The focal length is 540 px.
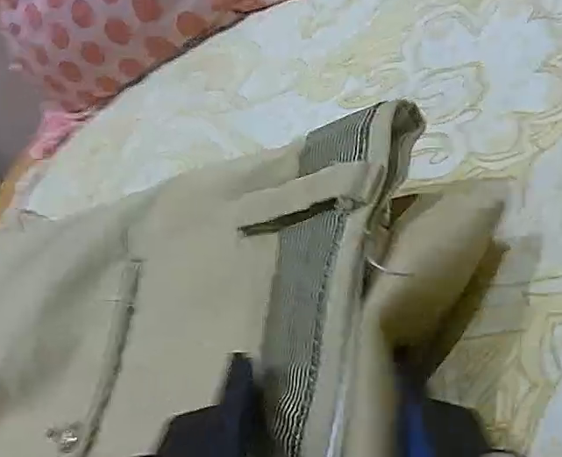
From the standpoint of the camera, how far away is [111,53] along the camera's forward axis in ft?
1.515

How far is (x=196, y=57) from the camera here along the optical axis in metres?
0.400

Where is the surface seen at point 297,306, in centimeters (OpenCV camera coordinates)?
(0.4, 1.8, 12.6)

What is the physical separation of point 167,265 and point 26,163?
56.9 cm

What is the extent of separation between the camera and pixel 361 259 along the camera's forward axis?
0.120m

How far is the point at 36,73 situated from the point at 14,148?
0.446 meters

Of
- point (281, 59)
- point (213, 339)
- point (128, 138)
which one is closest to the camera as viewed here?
point (213, 339)

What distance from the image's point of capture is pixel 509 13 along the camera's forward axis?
0.183 meters

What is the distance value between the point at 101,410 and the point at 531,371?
131mm

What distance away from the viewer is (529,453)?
9.5cm

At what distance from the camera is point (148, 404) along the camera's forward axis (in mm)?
151

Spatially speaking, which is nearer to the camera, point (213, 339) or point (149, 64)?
point (213, 339)

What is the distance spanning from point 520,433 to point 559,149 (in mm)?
78

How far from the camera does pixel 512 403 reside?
0.104 metres

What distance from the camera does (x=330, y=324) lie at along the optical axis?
0.115 meters

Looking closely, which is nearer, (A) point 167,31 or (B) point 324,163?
(B) point 324,163

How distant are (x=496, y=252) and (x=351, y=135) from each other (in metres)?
0.049

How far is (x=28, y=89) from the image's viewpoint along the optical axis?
771 millimetres

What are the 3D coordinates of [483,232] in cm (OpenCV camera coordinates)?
(4.7, 0.1, 12.0)

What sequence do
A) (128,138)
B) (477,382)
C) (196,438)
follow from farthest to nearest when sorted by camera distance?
1. (128,138)
2. (477,382)
3. (196,438)

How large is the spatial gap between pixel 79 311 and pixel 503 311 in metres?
0.153

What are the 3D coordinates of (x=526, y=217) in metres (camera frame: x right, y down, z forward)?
(0.062, -0.003, 0.127)
